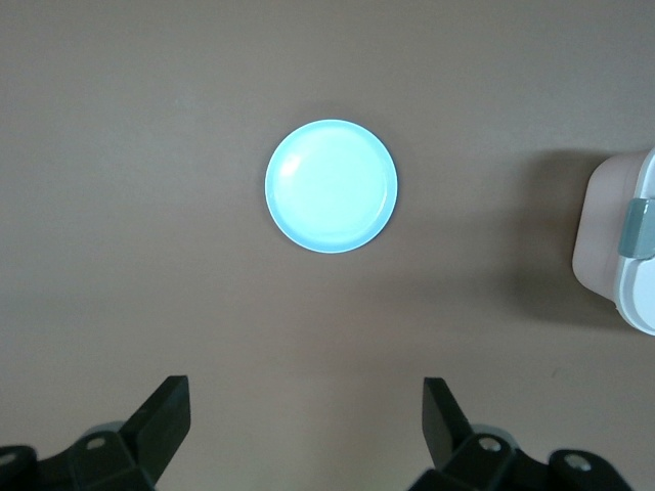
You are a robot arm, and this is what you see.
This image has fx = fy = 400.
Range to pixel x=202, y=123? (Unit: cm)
Pixel x=202, y=123 sits about 56.3 cm away.

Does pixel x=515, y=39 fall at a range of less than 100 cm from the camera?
yes

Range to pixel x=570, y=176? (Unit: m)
Somewhere near 0.569 m.

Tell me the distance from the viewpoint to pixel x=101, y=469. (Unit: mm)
It's roughly 94 mm from the lens.

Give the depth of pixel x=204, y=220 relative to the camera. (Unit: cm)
Its depth is about 58.5 cm.

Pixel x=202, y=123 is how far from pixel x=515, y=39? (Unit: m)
I get 0.451 m.

